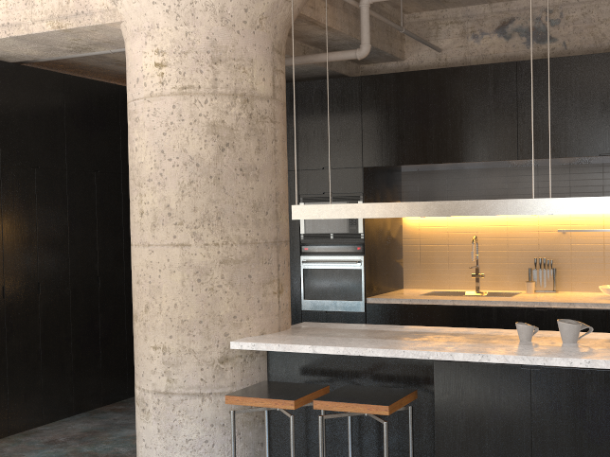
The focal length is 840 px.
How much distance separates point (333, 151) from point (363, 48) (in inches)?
65.1

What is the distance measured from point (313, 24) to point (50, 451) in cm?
396

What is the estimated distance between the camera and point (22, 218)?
278 inches

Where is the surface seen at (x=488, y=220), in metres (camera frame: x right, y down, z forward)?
(1.83, -0.08, 8.28)

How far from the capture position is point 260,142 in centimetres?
549

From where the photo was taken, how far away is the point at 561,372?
14.2 ft

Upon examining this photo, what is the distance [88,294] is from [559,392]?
4743 millimetres

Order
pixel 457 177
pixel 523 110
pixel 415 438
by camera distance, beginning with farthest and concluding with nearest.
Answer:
pixel 457 177, pixel 523 110, pixel 415 438

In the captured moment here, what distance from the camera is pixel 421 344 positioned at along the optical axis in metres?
4.89

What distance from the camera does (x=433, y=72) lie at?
294 inches

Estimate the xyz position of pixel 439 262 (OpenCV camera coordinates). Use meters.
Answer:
(1.37, 0.35, 8.53)

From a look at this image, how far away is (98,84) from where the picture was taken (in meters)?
7.90

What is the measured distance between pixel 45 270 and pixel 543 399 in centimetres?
455

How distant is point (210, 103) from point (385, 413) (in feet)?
7.33

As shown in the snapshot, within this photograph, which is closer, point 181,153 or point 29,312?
point 181,153

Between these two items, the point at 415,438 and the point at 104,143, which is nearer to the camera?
the point at 415,438

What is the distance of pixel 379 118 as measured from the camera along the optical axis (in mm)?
7713

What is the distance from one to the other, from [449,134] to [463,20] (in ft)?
5.31

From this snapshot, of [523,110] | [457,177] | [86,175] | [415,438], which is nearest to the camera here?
[415,438]

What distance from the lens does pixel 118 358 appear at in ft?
26.5

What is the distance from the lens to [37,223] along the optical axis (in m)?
7.20

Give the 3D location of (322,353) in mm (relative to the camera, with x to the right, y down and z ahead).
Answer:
(105, 739, 4956)

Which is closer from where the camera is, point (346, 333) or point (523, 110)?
point (346, 333)
